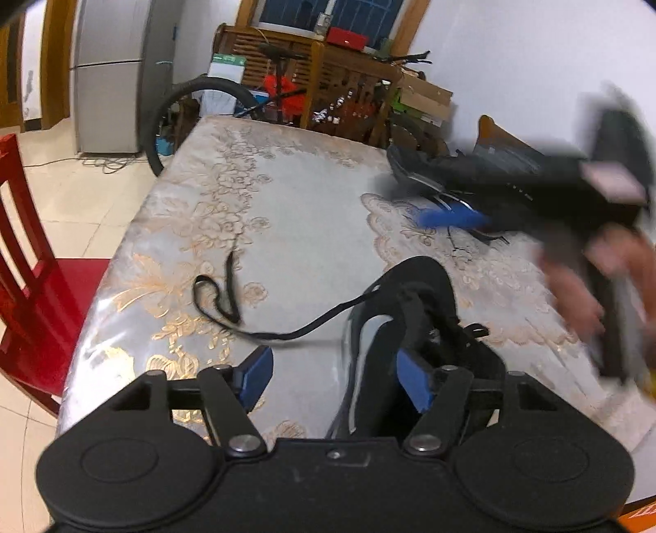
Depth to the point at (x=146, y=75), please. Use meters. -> 1.223
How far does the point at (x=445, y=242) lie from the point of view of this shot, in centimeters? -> 49.6
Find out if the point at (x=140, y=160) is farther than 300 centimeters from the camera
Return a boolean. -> False
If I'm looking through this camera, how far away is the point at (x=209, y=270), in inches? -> 12.1
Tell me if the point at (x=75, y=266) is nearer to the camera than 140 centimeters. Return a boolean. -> True
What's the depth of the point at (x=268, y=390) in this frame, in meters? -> 0.243
